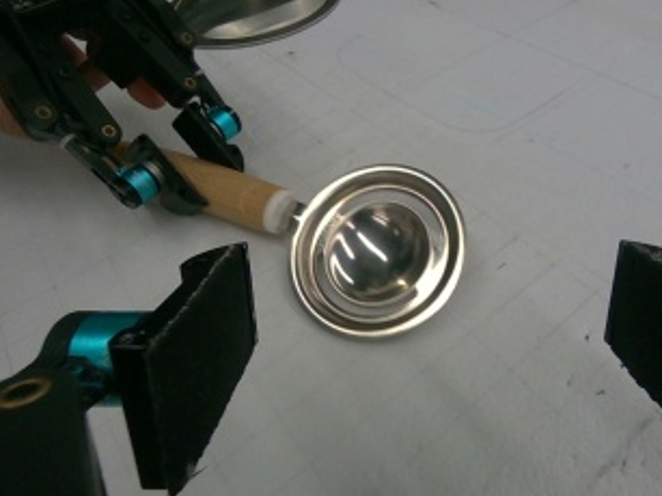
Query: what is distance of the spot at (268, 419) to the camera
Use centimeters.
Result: ~15.9 centimeters.
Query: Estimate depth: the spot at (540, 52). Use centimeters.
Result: ~28.2 centimeters.
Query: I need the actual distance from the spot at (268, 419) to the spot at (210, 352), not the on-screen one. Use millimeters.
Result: ~86 millimeters.
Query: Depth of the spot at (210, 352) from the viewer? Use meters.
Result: ~0.083 meters.
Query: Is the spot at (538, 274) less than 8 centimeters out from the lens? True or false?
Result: False.
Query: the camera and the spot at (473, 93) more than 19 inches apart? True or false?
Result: False.
